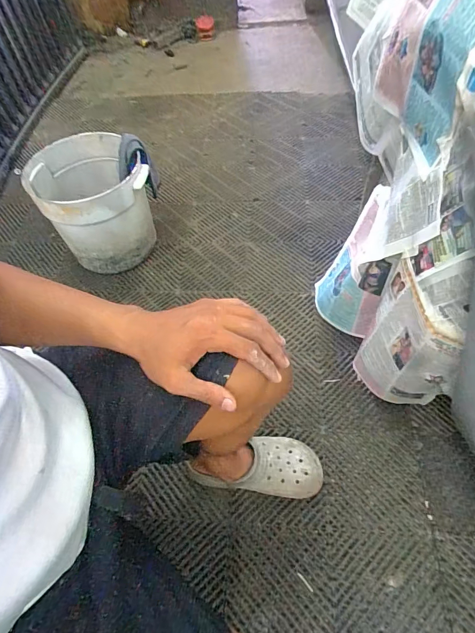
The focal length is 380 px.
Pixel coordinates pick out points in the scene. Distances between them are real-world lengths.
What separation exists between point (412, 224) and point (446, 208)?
4.15 inches

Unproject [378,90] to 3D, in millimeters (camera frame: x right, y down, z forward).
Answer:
(273, -438, 731)

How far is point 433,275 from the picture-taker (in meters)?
0.564

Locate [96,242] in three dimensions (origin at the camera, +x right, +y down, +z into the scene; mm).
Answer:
(-406, -212, 1081)

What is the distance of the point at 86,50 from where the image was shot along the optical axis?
2.004 m

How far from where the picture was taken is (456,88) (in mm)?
494

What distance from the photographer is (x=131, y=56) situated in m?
2.161

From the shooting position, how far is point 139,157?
1.030 m

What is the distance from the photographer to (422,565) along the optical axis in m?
0.720

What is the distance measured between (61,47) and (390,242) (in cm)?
203.8

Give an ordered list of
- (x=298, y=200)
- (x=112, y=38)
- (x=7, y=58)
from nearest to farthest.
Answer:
1. (x=298, y=200)
2. (x=7, y=58)
3. (x=112, y=38)

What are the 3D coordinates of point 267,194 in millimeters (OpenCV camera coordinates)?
(108, -445, 1373)

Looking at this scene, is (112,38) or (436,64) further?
(112,38)

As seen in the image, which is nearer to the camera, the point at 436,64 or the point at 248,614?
the point at 436,64

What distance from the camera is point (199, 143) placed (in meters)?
1.601

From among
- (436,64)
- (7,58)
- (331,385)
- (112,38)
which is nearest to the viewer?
(436,64)

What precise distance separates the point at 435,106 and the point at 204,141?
122.5 centimetres

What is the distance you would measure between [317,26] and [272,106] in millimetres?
738

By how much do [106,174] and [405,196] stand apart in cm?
84.1

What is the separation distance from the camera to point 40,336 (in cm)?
42.8

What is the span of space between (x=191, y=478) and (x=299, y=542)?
252 millimetres

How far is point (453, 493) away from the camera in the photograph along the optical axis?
0.783 metres

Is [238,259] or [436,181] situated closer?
[436,181]
